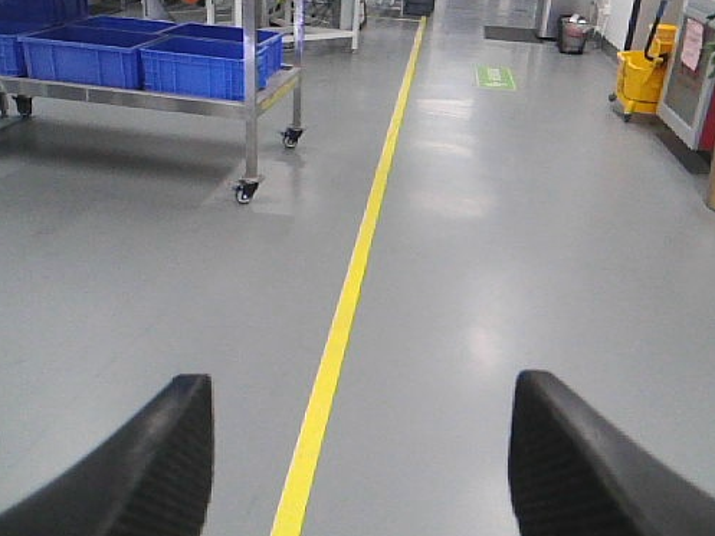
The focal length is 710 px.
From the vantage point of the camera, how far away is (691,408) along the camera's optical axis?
187.2cm

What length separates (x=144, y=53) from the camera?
2707 millimetres

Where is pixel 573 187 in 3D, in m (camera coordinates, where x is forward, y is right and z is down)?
(3.271, 0.997, -0.372)

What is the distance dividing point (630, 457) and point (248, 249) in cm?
243.7

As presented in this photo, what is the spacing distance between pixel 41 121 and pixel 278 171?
52.01 inches

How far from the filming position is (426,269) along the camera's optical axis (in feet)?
8.053

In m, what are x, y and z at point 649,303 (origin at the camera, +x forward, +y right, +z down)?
(2.356, 0.965, 0.119)

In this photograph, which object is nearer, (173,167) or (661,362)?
(661,362)

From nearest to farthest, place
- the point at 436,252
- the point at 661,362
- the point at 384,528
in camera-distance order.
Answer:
the point at 384,528, the point at 661,362, the point at 436,252

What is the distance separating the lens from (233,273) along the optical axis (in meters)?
2.330

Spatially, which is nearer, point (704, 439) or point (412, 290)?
point (704, 439)

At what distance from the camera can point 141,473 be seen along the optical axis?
0.085 m

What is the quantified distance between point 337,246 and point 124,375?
96.4cm

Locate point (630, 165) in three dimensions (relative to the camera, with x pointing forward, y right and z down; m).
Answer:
(3.601, 1.388, -0.520)

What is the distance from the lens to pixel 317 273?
2369 mm

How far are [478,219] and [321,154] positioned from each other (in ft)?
3.051

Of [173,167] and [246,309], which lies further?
[173,167]

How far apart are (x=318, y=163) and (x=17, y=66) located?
4.254 ft

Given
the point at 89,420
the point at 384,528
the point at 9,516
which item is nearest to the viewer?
the point at 9,516

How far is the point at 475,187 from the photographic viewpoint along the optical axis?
10.428 ft

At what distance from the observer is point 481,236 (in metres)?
2.723

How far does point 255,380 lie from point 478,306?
78.4cm

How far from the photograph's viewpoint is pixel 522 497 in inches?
4.49
